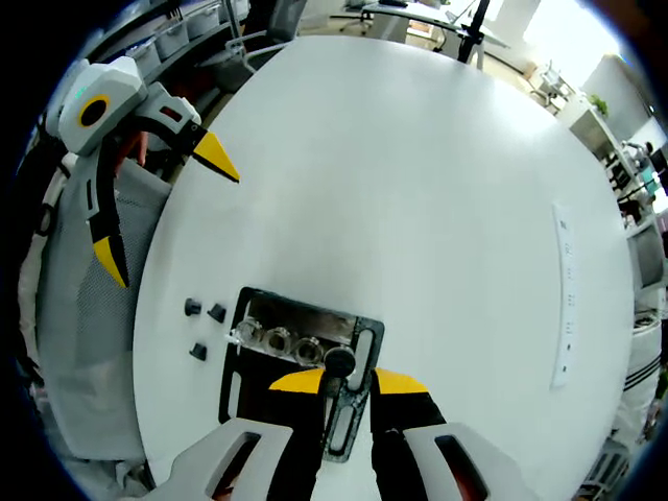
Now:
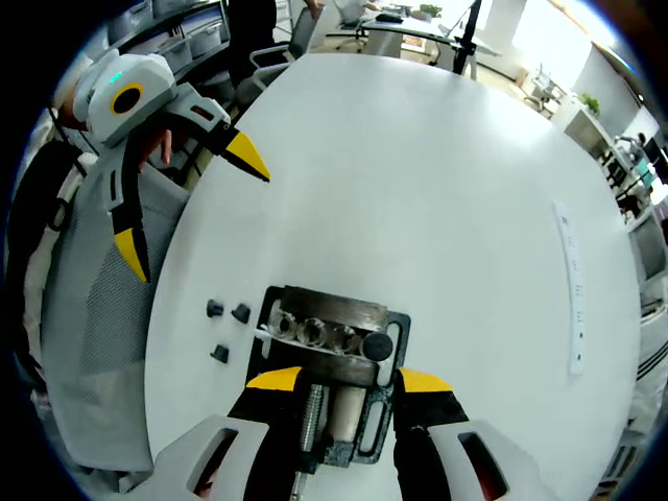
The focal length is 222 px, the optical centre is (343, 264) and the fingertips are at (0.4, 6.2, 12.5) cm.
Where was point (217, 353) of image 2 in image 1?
[196, 351]
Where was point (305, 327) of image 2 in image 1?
[270, 336]
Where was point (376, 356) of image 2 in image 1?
[336, 373]
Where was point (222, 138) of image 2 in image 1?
[191, 139]
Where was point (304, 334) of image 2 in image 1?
[269, 343]
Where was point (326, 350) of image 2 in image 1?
[290, 359]
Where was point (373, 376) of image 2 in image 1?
[338, 386]
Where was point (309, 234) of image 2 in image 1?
[286, 232]
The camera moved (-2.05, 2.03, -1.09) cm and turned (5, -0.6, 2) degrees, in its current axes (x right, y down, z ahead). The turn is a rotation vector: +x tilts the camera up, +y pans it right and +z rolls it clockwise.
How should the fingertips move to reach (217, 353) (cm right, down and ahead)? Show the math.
Same point in image 1: (196, 351)
Lens distortion: too large to triangulate
Depth ≈ 17.6 cm
Right of the camera ≈ -12.1 cm
Down from the camera ≈ 8.6 cm
From the fingertips = (right, down, depth) − fingertips = (-12.1, 8.6, 17.6) − (0.4, 6.2, 12.5) = (-12.5, 2.4, 5.1) cm
If I closed now, would that point be between the fingertips? no
